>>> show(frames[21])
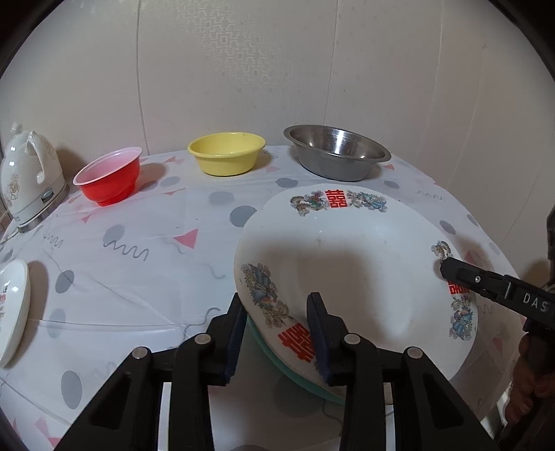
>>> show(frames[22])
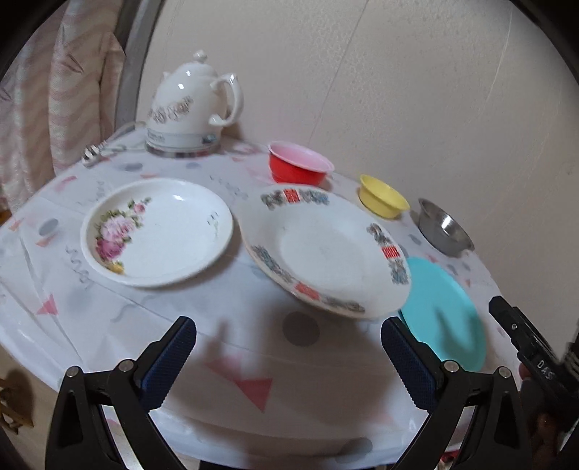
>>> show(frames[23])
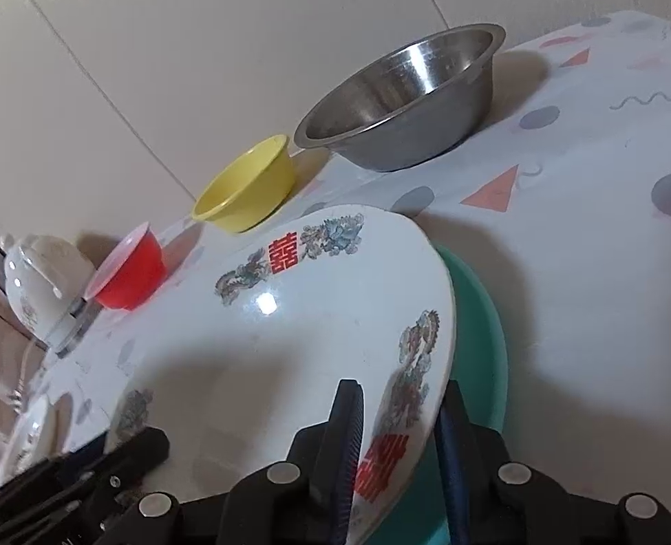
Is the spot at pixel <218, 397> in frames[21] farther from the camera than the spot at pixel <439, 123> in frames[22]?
No.
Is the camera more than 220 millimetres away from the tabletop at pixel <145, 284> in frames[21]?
No.
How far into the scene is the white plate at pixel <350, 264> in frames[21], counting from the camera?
~176 millimetres.
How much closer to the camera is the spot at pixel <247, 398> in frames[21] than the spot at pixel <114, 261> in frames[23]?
386 millimetres.
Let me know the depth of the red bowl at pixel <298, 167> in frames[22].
~310 millimetres.
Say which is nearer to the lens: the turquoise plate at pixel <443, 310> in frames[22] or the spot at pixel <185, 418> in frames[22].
The spot at pixel <185, 418> in frames[22].
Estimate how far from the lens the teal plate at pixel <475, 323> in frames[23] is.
~148 millimetres.
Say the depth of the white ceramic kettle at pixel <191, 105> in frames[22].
~274 millimetres.
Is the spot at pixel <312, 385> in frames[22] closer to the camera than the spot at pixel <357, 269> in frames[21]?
Yes.
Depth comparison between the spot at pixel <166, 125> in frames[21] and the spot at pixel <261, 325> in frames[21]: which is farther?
The spot at pixel <166, 125> in frames[21].
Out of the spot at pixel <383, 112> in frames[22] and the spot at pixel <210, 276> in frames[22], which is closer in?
The spot at pixel <210, 276> in frames[22].
